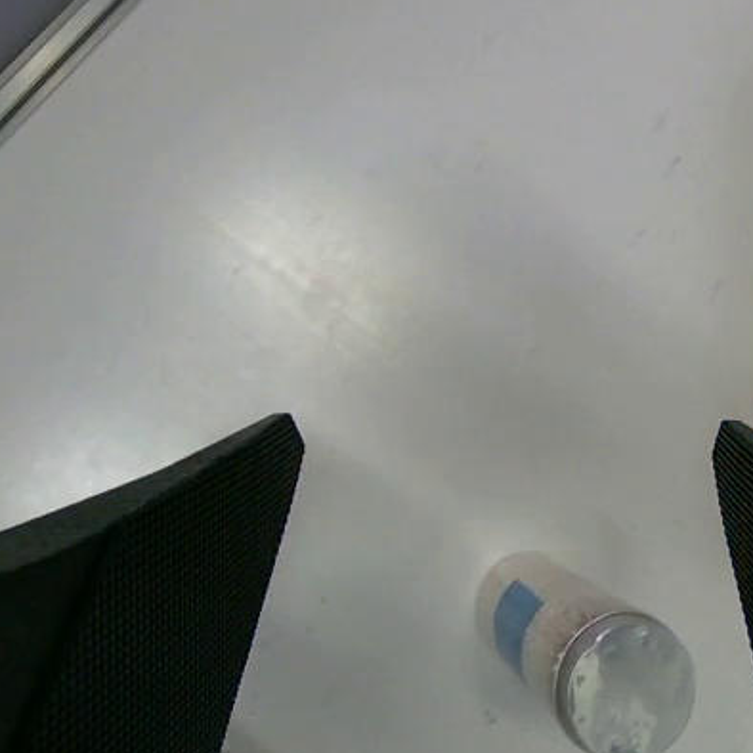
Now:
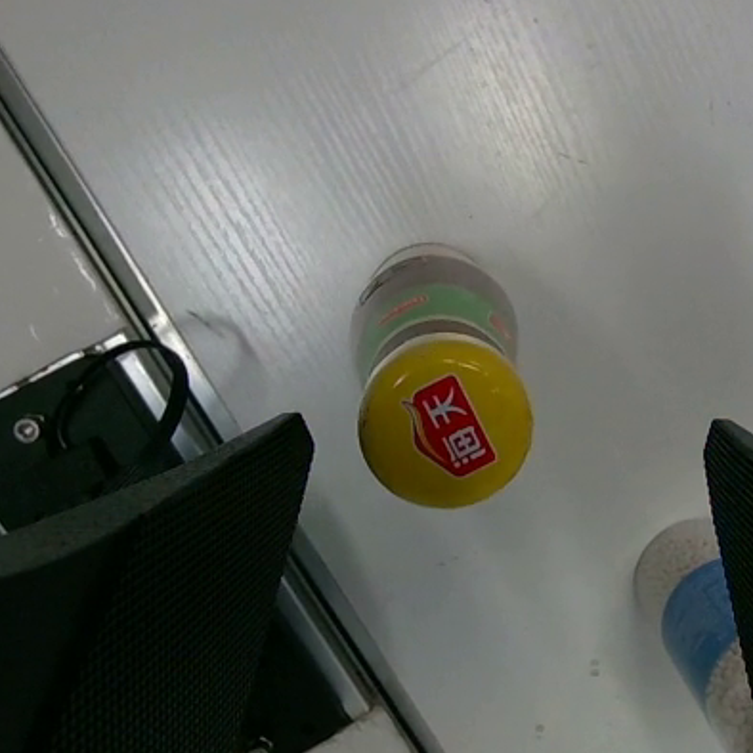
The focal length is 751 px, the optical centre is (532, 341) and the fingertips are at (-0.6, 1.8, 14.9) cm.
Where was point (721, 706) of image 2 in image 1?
[530, 667]
